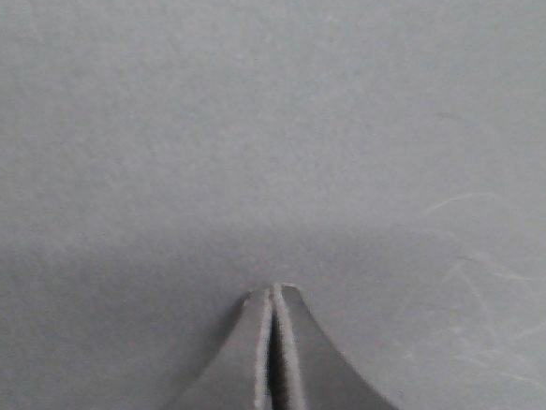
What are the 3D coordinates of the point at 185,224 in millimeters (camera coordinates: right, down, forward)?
(-19, 4, 100)

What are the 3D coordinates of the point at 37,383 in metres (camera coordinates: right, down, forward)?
(-0.050, 0.038, 0.099)

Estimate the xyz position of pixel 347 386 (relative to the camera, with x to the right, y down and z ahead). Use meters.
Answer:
(0.012, 0.028, 0.073)

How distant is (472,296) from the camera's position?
5.35 inches

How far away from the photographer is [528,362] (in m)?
0.15

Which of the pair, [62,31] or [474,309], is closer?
[62,31]

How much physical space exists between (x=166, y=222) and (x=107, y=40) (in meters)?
0.04

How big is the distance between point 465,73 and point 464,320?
7.1cm

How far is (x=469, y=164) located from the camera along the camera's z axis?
0.12 metres

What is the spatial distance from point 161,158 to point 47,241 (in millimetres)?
27

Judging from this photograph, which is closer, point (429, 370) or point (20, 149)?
point (20, 149)

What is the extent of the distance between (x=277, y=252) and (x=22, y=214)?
5.4 cm

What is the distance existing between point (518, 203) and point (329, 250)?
5.8 centimetres

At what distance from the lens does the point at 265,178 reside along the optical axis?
10.3 centimetres

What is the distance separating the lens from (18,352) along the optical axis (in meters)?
0.10

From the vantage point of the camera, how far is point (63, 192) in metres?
0.09

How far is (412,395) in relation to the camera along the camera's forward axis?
140 mm

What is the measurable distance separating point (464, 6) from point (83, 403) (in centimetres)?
12.5

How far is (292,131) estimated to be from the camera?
0.10 metres

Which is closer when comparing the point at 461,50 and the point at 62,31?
the point at 62,31

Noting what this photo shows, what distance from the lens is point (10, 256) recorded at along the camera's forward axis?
89 millimetres
